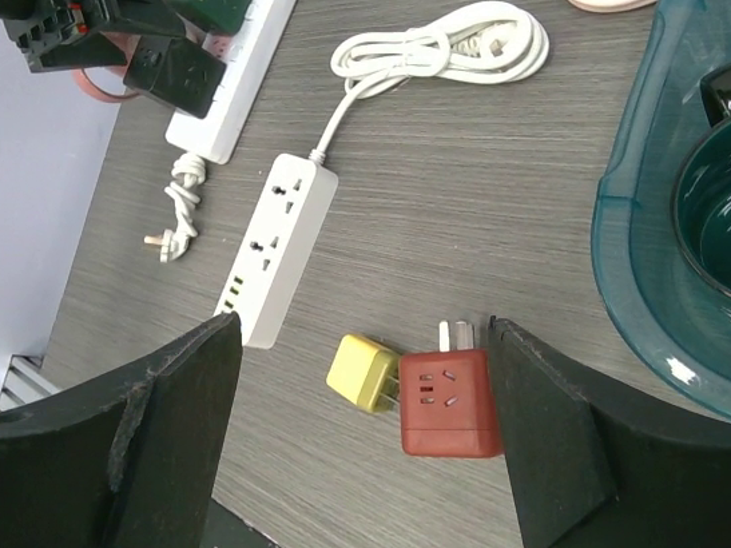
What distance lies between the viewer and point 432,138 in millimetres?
390

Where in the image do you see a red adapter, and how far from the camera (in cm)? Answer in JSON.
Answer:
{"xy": [448, 401], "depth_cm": 28.5}

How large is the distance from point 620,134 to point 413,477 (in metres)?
0.245

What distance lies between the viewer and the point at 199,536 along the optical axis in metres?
0.121

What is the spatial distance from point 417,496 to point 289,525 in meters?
0.115

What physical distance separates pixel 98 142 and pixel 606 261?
0.694 metres

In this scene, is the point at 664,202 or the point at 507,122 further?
the point at 507,122

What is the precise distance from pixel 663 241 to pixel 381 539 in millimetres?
258

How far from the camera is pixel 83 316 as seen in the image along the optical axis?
61.4cm

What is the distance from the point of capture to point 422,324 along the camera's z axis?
36.6 centimetres

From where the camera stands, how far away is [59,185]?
685 millimetres

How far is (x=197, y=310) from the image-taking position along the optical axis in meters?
0.503

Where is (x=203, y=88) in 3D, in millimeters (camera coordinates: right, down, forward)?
(-152, -174, 489)

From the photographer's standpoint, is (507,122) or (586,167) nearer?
(586,167)

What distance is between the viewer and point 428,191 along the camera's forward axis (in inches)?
15.11

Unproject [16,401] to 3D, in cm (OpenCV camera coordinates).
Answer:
(-44.3, 16.2, 66.4)

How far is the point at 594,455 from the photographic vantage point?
0.257 ft
